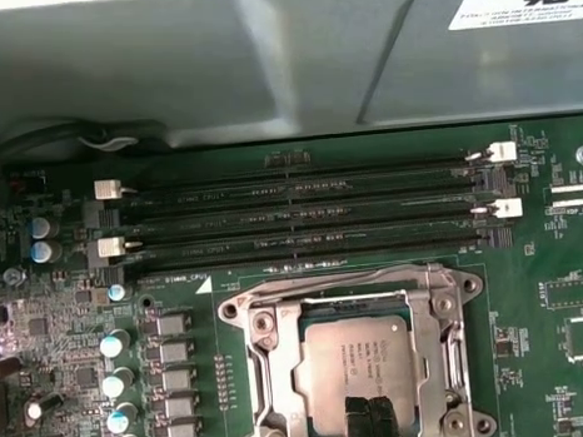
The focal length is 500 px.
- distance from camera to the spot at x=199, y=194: 19.5 centimeters
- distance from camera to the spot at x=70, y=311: 19.9 centimeters
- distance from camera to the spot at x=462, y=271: 19.1 centimeters
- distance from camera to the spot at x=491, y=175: 17.6 centimeters
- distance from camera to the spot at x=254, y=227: 19.2 centimeters
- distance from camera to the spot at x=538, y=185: 19.0 centimeters
